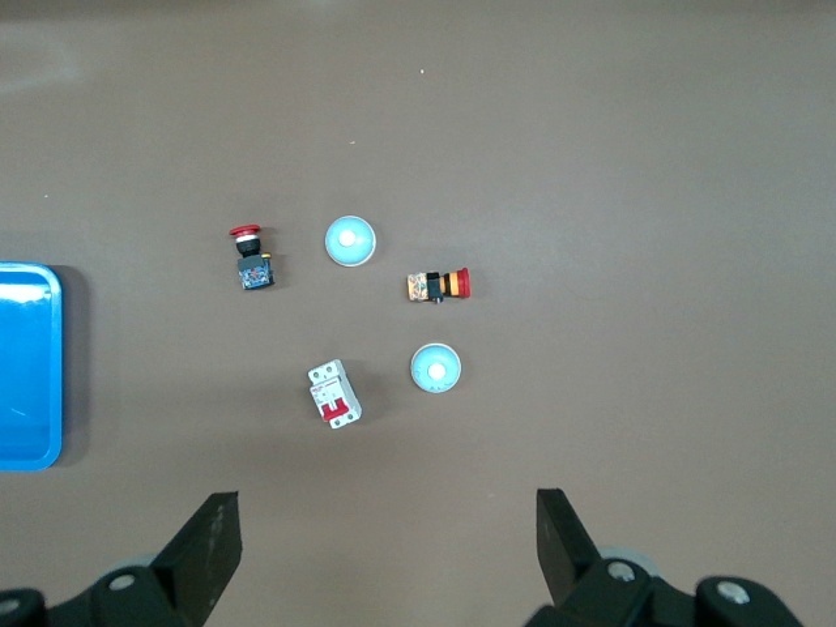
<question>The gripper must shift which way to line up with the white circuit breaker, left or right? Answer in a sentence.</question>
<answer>To center on the white circuit breaker, the arm must translate left.</answer>
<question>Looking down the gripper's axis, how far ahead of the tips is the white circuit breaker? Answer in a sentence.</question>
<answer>Only counting the approach direction, the white circuit breaker is forward of the fingertip plane by 42.7 cm.</answer>
